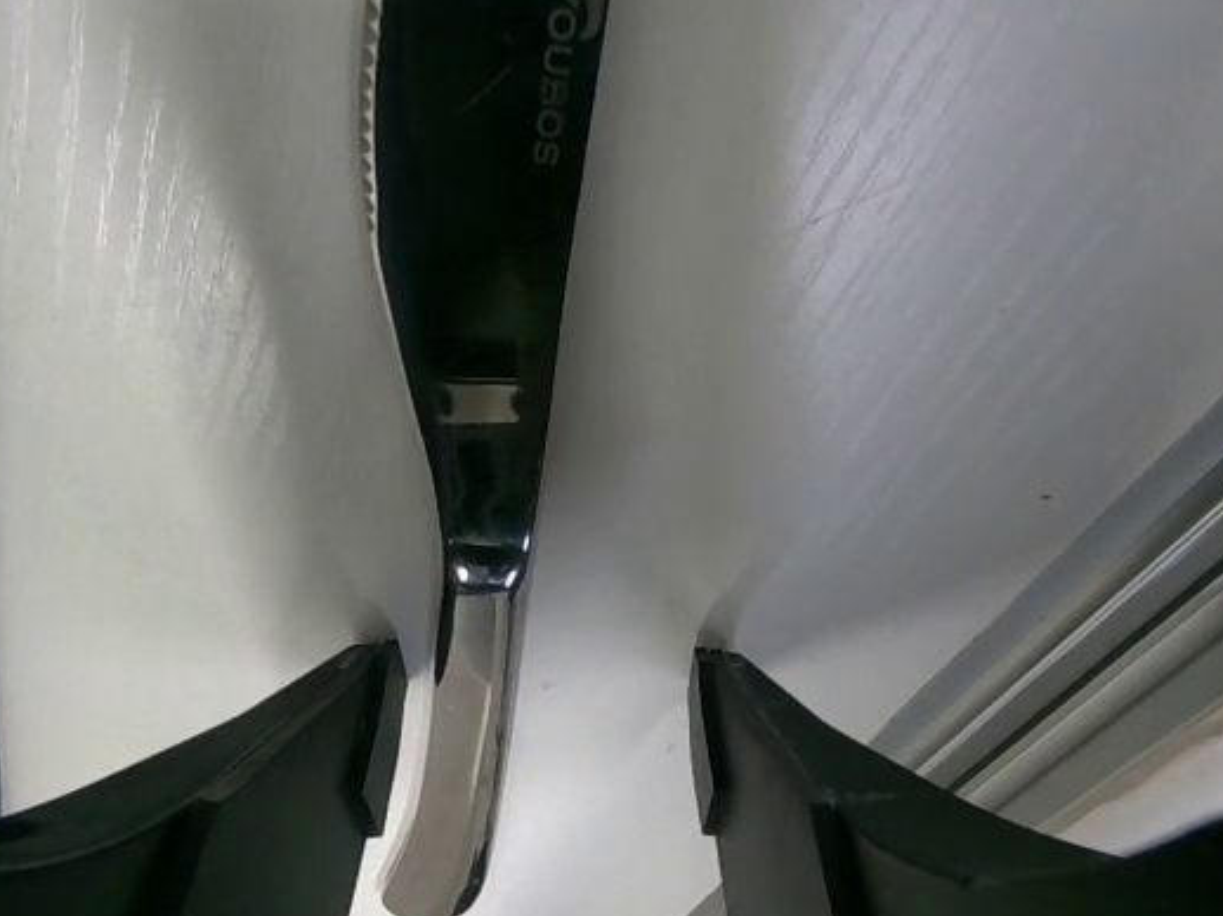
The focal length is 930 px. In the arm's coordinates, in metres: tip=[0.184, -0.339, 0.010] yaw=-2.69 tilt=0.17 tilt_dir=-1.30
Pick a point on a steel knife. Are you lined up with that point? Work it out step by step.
Steel knife: pixel (468, 343)
Spot straight below the gripper: (538, 663)
Offset right in the image ~ -0.007 m
Offset up in the image ~ 0.060 m
Image right, in the arm's axes = (cos(yaw), sin(yaw)) = (cos(-2.69), sin(-2.69)) = (-0.900, -0.436)
Image up, in the arm's axes = (-sin(yaw), cos(yaw)) = (0.436, -0.900)
Move = offset right * image right + offset up * image up = -0.007 * (-0.900, -0.436) + 0.060 * (0.436, -0.900) = (0.032, -0.051) m
Target = tip + move = (0.184, -0.339) + (0.032, -0.051) = (0.216, -0.390) m
Length of the move = sqrt(0.032**2 + (-0.051)**2) = 0.060 m
Lined up (within 0.02 m)? 0.060 >= 0.02, so no
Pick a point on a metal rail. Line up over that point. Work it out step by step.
Metal rail: pixel (1143, 626)
Spot straight below the gripper: (538, 663)
Offset right in the image ~ 0.101 m
Offset up in the image ~ 0.002 m
Image right, in the arm's axes = (cos(yaw), sin(yaw)) = (cos(-2.69), sin(-2.69)) = (-0.900, -0.436)
Image up, in the arm's axes = (-sin(yaw), cos(yaw)) = (0.436, -0.900)
Move = offset right * image right + offset up * image up = 0.101 * (-0.900, -0.436) + 0.002 * (0.436, -0.900) = (-0.090, -0.046) m
Target = tip + move = (0.184, -0.339) + (-0.090, -0.046) = (0.094, -0.385) m
Length of the move = sqrt((-0.090)**2 + (-0.046)**2) = 0.101 m
Already lined up (within 0.02 m)? 0.101 >= 0.02, so no
